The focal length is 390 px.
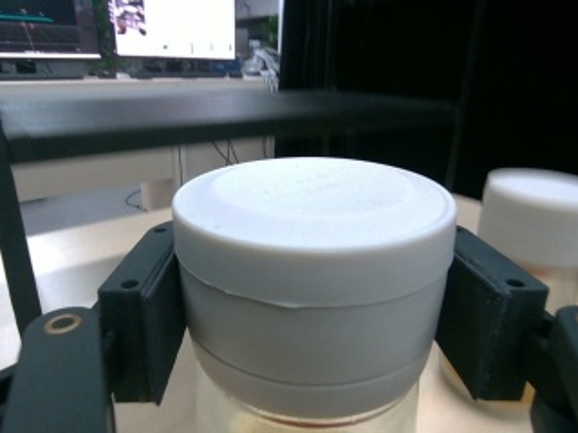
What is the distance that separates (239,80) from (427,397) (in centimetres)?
155.9

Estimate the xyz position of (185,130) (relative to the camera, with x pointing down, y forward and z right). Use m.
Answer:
(-0.043, 0.196, -0.052)

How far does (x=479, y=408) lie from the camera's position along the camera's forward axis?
0.683 ft

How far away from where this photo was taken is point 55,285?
0.297 meters

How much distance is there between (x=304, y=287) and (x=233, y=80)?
163.1 centimetres

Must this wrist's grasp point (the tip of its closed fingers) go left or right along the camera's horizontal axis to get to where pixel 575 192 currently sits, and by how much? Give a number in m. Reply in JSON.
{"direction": "right", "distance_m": 0.117}

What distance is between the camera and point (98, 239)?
0.379 meters

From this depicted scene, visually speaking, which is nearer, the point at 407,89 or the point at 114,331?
the point at 114,331

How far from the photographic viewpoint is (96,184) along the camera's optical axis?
136.3 cm

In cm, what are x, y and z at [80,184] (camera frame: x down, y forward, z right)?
(-11.0, 133.4, -72.8)

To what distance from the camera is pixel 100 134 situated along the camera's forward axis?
173mm

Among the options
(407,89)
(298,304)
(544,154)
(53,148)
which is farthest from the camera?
(407,89)

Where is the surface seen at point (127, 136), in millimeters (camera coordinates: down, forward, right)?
(-38, 180, -76)

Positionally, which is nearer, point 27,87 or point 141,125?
point 141,125

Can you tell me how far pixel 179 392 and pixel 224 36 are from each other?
2.081m

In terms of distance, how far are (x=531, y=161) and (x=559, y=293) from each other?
95.2cm

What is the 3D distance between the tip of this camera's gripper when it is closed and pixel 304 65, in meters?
1.449

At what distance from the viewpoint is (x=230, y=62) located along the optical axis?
2.066 meters

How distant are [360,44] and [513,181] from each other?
4.224ft

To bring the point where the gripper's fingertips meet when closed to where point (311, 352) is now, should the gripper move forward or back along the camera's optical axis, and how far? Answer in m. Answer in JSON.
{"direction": "back", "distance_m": 0.047}

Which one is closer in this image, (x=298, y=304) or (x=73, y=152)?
(x=298, y=304)

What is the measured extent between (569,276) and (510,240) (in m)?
0.030

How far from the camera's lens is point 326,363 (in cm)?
6.8

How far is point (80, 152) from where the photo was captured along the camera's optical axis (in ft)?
0.557

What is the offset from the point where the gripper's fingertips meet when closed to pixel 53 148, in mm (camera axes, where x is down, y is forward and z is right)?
(-37, 49, -105)

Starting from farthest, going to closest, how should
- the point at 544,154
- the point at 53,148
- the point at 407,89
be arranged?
the point at 407,89 > the point at 544,154 > the point at 53,148

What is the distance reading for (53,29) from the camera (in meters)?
1.517
